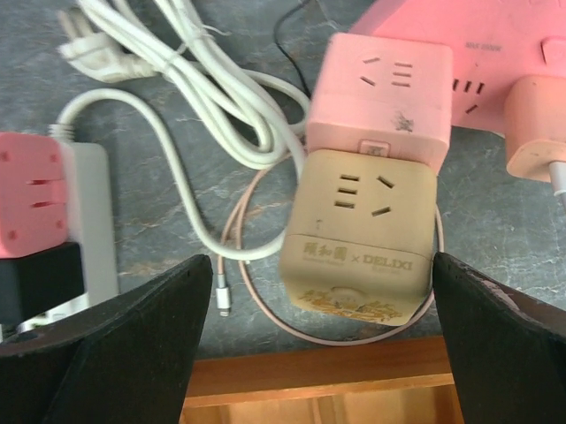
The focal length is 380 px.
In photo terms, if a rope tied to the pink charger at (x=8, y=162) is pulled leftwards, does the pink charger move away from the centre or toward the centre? Away from the centre.
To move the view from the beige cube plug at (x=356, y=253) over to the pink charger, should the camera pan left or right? Left.
